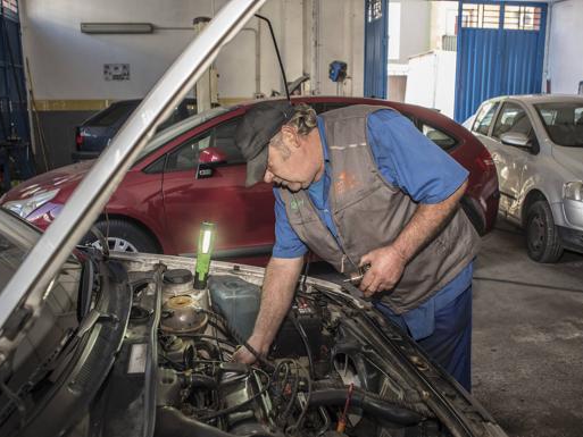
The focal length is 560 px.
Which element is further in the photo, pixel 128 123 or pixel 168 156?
pixel 168 156

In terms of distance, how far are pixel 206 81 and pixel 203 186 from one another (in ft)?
12.5

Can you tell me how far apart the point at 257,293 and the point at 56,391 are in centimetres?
104

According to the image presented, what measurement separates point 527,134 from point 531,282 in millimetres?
1615

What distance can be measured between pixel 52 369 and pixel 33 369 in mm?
40

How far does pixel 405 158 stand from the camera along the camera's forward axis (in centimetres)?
185

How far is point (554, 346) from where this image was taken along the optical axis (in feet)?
12.1

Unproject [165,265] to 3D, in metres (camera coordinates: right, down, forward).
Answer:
(-0.55, 0.20, 2.42)

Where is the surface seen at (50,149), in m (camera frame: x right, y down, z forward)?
(-4.81, -1.38, 11.17)

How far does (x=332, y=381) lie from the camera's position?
169 cm

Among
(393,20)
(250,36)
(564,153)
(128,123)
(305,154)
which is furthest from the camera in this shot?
(393,20)

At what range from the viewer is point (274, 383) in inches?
65.6

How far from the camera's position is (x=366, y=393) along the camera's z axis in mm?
1581

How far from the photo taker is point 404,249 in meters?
1.82

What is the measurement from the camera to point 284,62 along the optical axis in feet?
34.8

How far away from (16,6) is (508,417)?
11.0 metres

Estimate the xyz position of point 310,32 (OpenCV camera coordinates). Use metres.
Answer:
(0.34, -3.23, 9.61)

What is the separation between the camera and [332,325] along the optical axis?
210cm

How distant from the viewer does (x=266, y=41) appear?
10868 mm

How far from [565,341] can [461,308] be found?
6.48ft

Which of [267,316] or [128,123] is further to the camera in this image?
[267,316]

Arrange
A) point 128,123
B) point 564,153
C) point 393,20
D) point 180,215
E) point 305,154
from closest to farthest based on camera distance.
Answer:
point 128,123, point 305,154, point 180,215, point 564,153, point 393,20

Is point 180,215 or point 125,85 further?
point 125,85
